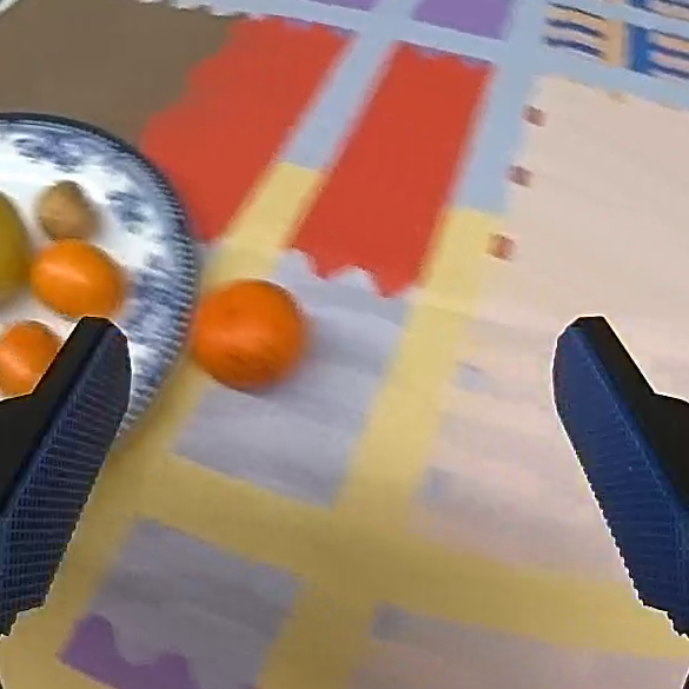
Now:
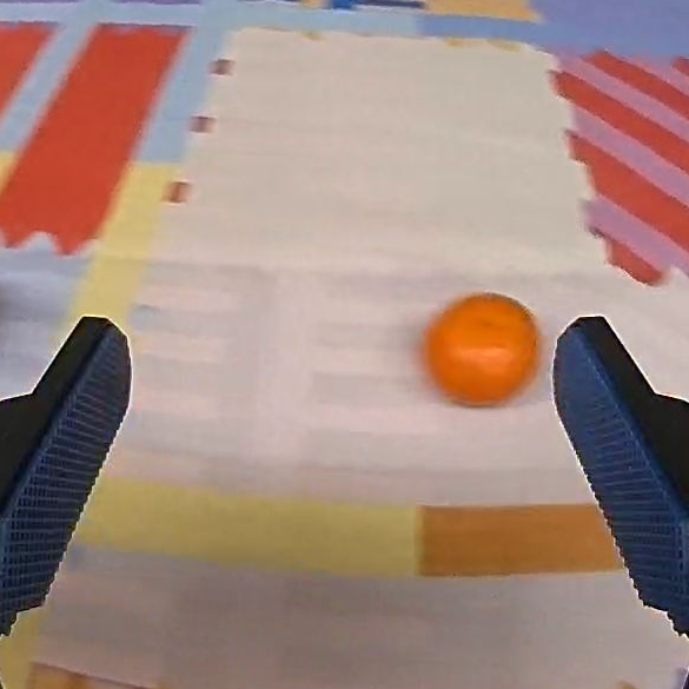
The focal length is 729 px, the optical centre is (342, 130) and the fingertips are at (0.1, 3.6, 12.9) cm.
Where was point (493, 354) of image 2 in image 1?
out of view
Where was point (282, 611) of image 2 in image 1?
[583, 686]
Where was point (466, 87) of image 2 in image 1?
out of view
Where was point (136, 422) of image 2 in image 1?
[459, 488]
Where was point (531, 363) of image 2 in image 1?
out of view
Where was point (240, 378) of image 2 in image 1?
[561, 454]
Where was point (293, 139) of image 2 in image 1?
[609, 208]
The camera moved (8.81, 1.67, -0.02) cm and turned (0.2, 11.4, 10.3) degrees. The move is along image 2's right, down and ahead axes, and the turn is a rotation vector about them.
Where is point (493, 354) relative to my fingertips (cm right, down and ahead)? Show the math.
In image 1: out of view, so can't triangulate
Depth: about 22.4 cm
Right of the camera: about 4.9 cm
Down from the camera: about 7.2 cm
Offset = (right, down, depth) - fingertips = (4.9, 7.2, 22.4) - (0.1, 3.6, 12.9) = (4.8, 3.6, 9.5) cm
Would the fingertips close on that exact spot? no
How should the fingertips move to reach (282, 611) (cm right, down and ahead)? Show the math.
In image 1: (583, 686)
Lens distortion: too large to triangulate
Depth: about 18.2 cm
Right of the camera: about -1.8 cm
Down from the camera: about 14.3 cm
Offset = (right, down, depth) - fingertips = (-1.8, 14.3, 18.2) - (0.1, 3.6, 12.9) = (-1.9, 10.7, 5.3) cm
Would the fingertips close on that exact spot? no
